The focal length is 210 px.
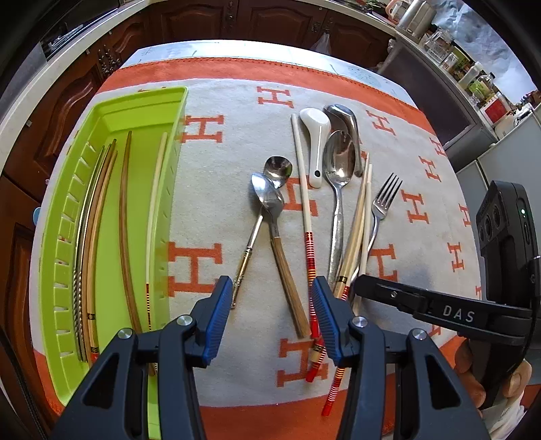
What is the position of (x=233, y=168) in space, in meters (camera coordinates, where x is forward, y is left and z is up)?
(0.190, 0.034, 0.058)

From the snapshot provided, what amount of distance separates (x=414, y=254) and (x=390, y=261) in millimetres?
45

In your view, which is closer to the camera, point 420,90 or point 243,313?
point 243,313

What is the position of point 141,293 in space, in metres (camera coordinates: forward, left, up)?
(0.139, 0.103, -0.051)

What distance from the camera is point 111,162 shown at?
0.532 ft

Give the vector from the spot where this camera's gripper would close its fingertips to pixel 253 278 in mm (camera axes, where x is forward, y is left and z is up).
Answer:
(32, 12, -4)

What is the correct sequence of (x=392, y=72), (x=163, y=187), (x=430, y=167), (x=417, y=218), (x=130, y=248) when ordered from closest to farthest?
1. (x=163, y=187)
2. (x=130, y=248)
3. (x=417, y=218)
4. (x=430, y=167)
5. (x=392, y=72)

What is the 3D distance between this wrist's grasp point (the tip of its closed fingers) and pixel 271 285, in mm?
35

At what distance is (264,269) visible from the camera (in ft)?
0.55

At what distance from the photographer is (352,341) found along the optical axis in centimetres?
6.9

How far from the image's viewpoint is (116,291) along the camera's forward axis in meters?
0.13

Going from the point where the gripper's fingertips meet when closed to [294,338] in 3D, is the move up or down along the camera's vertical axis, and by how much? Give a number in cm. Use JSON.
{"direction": "down", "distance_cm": 5.5}

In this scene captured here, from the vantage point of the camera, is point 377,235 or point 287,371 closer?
point 287,371

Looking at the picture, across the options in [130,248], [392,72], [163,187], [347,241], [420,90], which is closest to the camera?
[163,187]

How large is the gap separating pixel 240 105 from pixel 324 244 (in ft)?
0.61

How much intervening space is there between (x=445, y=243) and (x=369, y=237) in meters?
0.16

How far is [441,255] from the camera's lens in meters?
0.21

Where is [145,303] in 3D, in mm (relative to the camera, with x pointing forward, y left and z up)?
(138, 99, -59)

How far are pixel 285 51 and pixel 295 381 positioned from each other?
51.3 cm

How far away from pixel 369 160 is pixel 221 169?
0.583ft

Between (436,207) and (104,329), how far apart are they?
422mm

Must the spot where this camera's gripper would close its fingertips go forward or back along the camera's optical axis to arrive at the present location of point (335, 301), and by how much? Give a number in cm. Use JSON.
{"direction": "back", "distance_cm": 3.8}

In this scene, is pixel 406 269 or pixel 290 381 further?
pixel 406 269

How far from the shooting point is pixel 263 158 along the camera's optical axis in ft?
0.65

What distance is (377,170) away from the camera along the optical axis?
0.23 m

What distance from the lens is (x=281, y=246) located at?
6.70 inches

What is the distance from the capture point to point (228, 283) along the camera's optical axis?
0.11m
